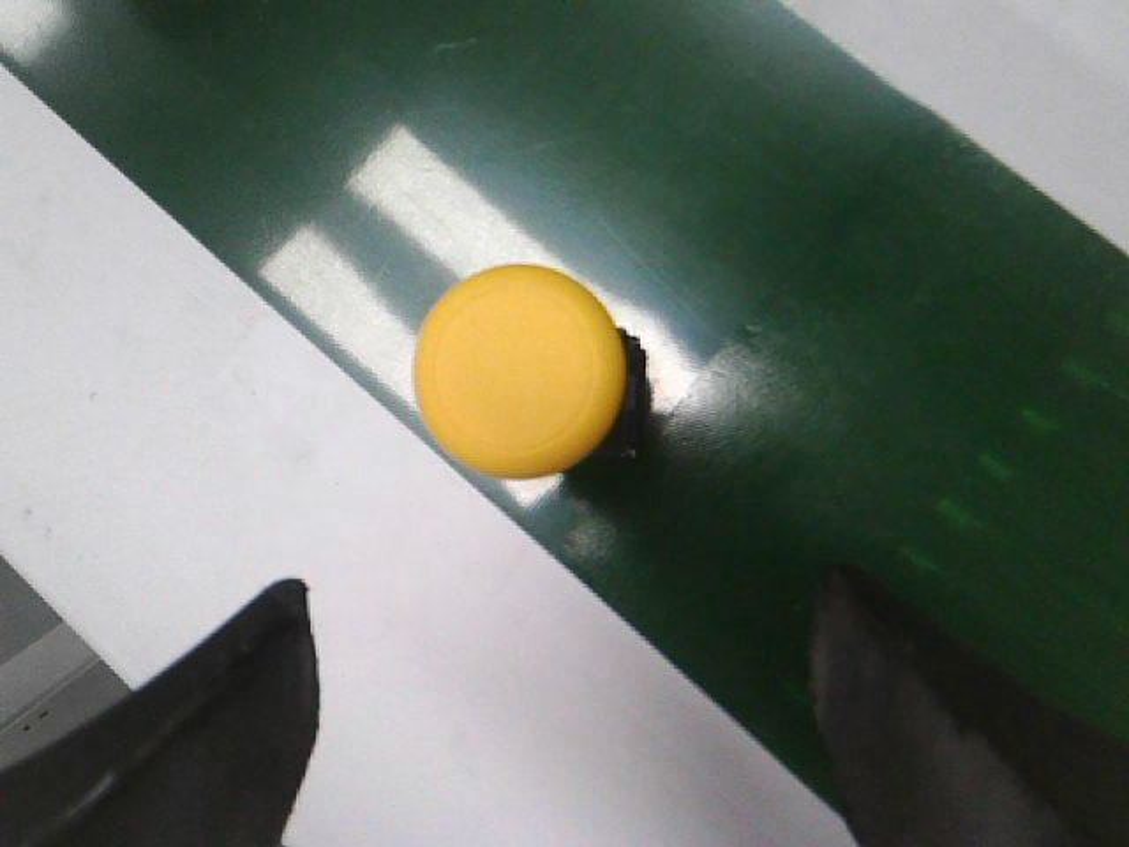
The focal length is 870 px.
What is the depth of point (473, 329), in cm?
12.7
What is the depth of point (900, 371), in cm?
21.4
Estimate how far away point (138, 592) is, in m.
0.313
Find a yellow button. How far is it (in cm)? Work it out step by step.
Pixel: (519, 353)
Edges: (415, 371), (627, 371)
Apparent size = 627 − 415 = 212 px
Physical size ≈ 3.2 cm
Depth = focal length × physical size / apparent size = 870 × 3.2 / 212 = 13.1 cm
